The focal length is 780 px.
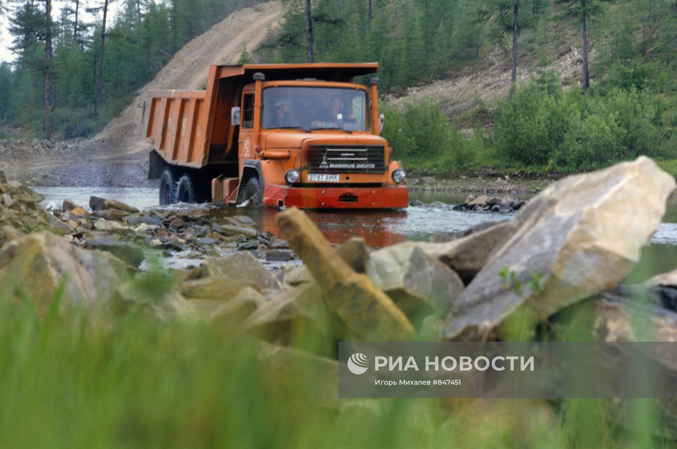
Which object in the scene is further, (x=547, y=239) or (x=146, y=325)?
(x=547, y=239)

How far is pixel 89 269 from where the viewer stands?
150 inches

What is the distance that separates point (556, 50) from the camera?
55594 mm

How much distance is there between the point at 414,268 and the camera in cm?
364

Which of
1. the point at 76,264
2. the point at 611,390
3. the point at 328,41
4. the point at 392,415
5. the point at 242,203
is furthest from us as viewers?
the point at 328,41

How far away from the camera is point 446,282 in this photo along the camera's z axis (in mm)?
3648

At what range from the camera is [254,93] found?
13398mm

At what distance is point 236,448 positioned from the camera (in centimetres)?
122

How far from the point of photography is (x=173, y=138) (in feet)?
54.5

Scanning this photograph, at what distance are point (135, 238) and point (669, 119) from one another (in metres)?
32.5

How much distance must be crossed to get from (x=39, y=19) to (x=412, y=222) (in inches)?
1895

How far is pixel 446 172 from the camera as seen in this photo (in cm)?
3117

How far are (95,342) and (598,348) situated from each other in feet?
6.48

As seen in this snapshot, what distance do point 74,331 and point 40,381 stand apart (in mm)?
561

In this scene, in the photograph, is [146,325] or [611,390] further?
[611,390]

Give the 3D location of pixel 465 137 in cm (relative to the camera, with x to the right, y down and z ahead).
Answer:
(683, -471, 4194)

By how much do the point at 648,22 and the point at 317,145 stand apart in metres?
49.7

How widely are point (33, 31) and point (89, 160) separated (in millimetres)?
22959

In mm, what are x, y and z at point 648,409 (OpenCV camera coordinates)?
(747, 446, 1878)

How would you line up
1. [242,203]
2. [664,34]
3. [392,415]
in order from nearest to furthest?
[392,415] < [242,203] < [664,34]

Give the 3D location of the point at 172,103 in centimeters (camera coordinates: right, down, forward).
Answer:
(-361, -265, 1702)

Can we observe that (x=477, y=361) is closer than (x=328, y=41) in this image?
Yes

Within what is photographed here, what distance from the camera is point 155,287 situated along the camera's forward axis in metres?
1.57
